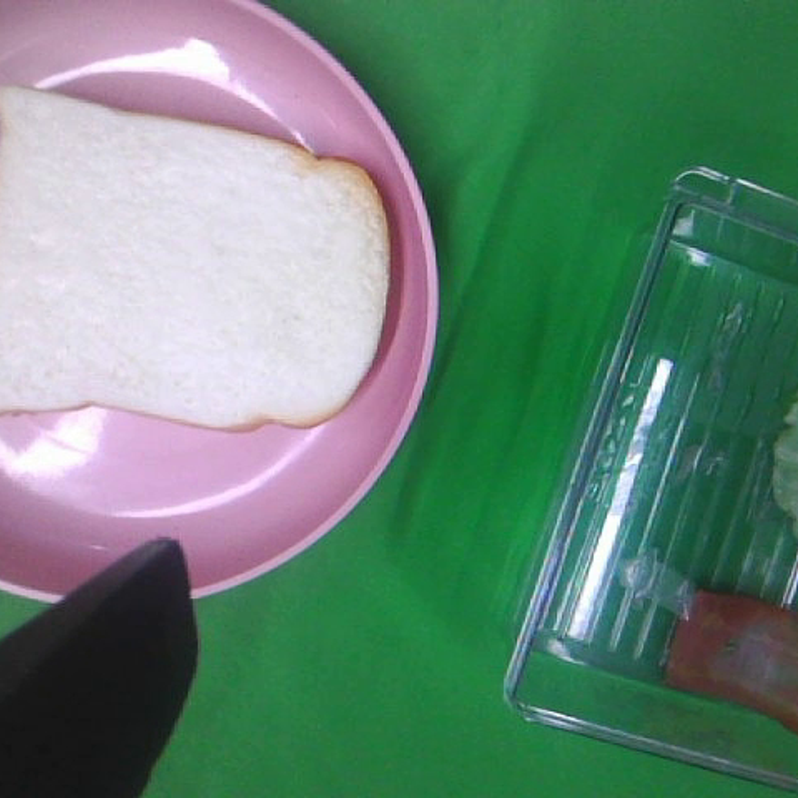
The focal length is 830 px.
Q: Is the plate at <64, 491> left or right of the gripper, and by how much? [m]
A: left 0.15
Q: What advance is still needed to bring the fingertips level with the plate at <64, 491>? [m] Leave out the unit.
A: 0.16
